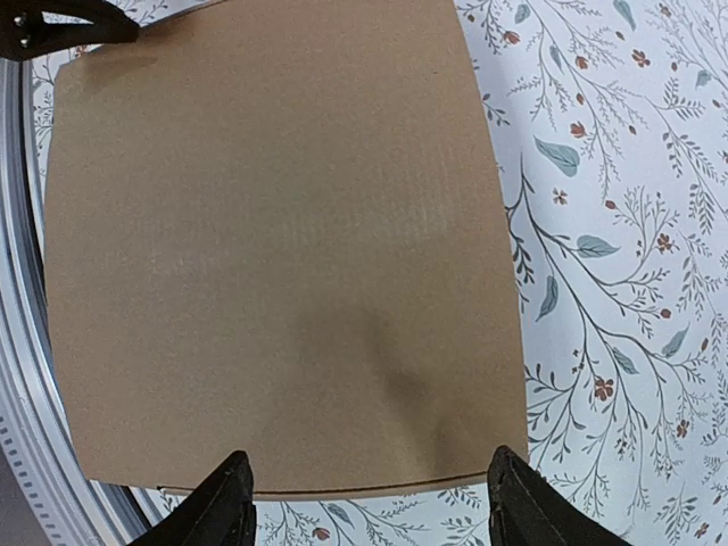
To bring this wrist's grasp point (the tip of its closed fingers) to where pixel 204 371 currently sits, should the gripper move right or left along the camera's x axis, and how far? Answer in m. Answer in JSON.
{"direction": "left", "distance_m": 0.073}

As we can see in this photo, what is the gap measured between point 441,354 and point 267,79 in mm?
145

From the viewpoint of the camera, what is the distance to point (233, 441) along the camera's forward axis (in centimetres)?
15.7

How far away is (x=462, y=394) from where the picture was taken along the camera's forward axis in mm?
152

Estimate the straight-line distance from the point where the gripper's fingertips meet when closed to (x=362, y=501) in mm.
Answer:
152

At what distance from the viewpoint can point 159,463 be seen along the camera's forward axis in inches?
6.27

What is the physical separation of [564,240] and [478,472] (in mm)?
143

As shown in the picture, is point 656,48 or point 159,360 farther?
point 656,48

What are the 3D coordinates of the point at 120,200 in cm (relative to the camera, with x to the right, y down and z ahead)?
(-12.2, -3.5, 16.5)

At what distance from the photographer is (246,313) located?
0.520 feet

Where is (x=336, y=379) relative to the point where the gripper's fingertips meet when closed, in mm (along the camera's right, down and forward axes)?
(-13, -8, 62)

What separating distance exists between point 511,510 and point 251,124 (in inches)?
6.79

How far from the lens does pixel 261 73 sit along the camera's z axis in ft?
0.532

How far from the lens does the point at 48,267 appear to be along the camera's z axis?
0.167 metres

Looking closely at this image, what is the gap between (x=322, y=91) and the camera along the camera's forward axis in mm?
160

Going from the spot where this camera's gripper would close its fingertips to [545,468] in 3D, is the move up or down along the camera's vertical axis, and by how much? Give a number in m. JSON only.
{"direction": "down", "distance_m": 0.074}

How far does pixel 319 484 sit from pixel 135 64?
0.771 feet

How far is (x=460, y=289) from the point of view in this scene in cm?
15.4

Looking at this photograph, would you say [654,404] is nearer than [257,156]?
No

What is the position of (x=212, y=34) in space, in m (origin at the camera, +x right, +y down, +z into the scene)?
(-0.080, -0.123, 0.165)

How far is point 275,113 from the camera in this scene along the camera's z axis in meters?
0.161

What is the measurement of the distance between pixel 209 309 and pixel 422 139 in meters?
0.117

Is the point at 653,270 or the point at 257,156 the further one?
the point at 653,270

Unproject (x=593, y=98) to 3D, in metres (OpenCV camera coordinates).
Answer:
(0.154, -0.117, 0.214)

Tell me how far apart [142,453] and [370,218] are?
6.37 inches
